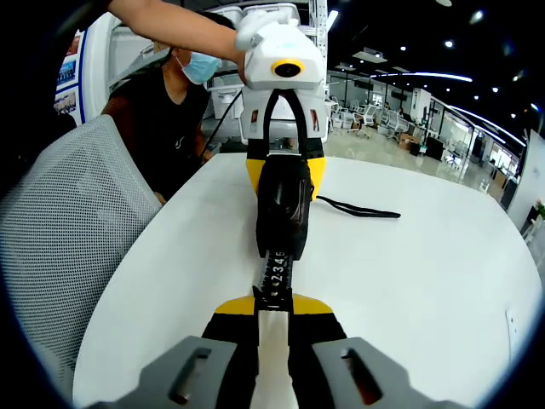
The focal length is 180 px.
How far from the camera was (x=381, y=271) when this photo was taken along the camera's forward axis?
0.547 feet

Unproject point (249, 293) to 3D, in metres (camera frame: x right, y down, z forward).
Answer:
(-0.024, 0.076, 0.151)

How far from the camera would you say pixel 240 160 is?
39.5 cm

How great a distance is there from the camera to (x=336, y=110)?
162.76 inches

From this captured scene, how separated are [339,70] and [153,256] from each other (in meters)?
6.501

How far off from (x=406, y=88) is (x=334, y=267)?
6747 mm

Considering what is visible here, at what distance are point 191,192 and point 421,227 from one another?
1.296 feet

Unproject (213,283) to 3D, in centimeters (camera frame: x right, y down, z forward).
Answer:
(-6.1, 7.0, 15.7)

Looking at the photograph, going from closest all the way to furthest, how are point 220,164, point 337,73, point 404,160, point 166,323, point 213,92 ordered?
point 166,323 < point 220,164 < point 213,92 < point 404,160 < point 337,73

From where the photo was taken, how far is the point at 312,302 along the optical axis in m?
0.094

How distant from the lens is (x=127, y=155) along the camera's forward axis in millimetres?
201

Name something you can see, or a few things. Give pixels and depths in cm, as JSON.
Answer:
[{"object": "black-and-white numbered blade", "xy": [277, 271], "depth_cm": 13.2}]

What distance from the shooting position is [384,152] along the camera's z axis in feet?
10.296

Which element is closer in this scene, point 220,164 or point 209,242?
point 209,242

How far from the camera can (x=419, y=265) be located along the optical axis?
166 millimetres

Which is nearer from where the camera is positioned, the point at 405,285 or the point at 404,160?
the point at 405,285

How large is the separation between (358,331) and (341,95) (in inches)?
240.41

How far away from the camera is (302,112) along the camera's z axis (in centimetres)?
17.5
